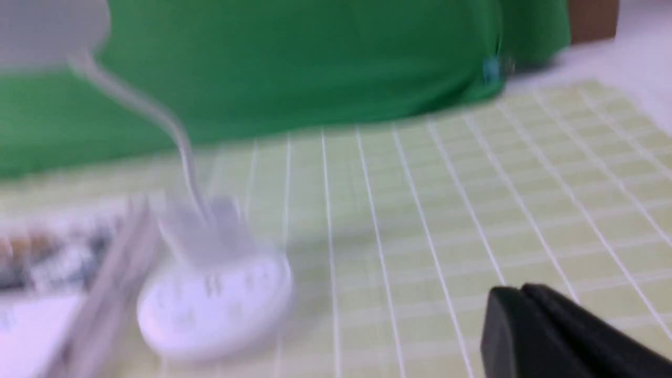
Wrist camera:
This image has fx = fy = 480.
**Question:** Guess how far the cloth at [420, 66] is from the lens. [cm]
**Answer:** 65.5 centimetres

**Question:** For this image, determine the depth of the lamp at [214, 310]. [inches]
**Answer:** 15.7 inches

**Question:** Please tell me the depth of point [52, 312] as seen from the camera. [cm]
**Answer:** 42.1 centimetres

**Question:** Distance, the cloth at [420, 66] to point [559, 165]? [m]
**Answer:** 0.238 metres

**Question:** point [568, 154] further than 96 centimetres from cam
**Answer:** nope

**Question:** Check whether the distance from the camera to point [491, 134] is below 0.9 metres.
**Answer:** yep

